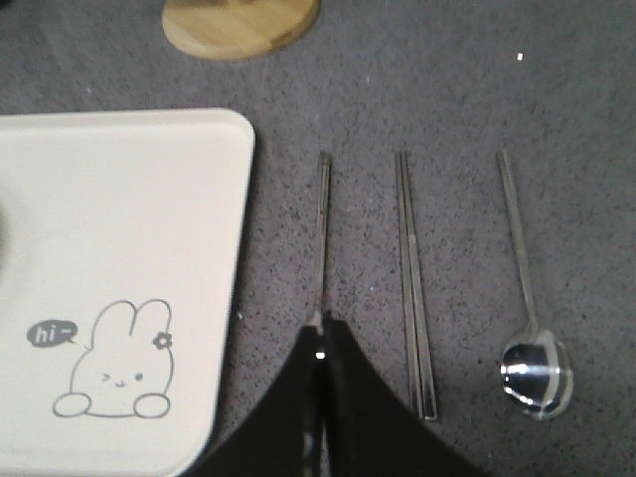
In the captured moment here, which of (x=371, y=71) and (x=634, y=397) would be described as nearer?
(x=634, y=397)

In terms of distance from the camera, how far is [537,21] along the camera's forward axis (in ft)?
1.387

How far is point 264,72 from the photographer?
417 millimetres

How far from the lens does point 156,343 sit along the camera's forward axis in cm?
29.4

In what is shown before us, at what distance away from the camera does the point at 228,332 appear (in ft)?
0.969

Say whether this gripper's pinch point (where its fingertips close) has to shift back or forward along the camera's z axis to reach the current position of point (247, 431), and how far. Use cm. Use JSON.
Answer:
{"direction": "back", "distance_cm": 4.4}

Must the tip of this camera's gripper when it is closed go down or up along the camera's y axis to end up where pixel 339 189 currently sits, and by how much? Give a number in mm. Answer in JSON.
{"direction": "up", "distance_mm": 59}

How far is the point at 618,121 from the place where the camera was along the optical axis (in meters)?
0.355

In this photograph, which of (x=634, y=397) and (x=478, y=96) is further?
(x=478, y=96)

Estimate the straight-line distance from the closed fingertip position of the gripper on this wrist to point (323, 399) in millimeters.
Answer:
27

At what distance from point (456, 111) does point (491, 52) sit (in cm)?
7.4

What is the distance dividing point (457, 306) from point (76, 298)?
23.8 cm

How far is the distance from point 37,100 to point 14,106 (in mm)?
19

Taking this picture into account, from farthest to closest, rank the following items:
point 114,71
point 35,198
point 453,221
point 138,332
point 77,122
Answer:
point 114,71 > point 77,122 > point 35,198 > point 453,221 > point 138,332

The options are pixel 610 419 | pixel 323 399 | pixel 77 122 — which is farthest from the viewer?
pixel 77 122

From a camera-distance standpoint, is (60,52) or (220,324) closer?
(220,324)

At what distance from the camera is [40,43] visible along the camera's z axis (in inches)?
18.20

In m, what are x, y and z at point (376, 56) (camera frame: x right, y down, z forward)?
(0.052, -0.145, 0.416)

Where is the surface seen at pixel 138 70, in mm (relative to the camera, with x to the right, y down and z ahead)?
(-154, -137, 430)

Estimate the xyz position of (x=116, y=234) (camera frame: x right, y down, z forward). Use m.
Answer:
(-0.136, 0.005, 0.339)

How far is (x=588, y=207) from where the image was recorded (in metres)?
0.321

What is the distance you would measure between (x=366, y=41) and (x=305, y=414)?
402mm

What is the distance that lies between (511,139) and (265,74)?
0.669 ft

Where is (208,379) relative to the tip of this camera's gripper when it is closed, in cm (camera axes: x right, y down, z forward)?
(-6.3, 5.3, 15.9)

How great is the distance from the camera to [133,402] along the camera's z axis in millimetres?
276

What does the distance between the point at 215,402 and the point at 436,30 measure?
0.350 metres

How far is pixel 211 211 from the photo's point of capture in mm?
343
